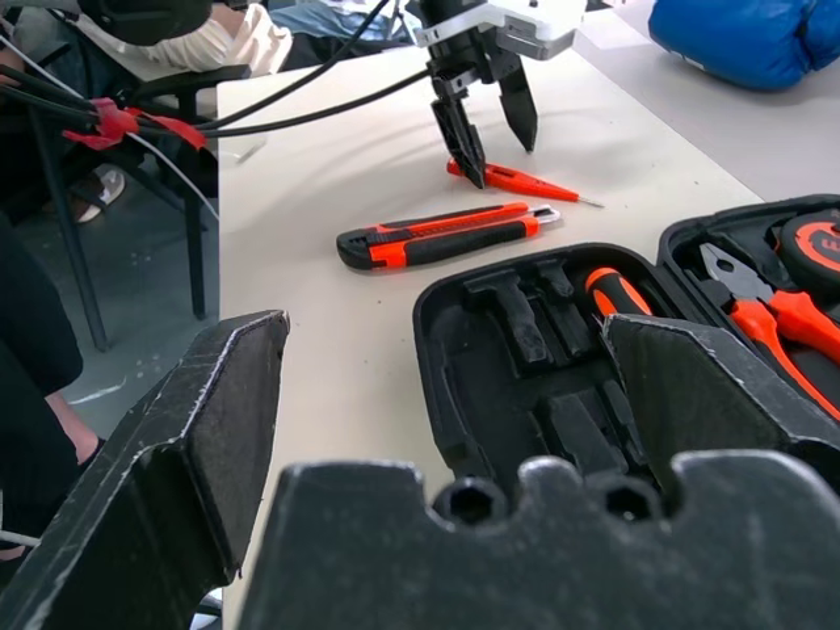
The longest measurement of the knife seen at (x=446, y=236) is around 6 in.
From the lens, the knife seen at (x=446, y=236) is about 14 in away.
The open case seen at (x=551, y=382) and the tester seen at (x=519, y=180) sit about 7 in from each other.
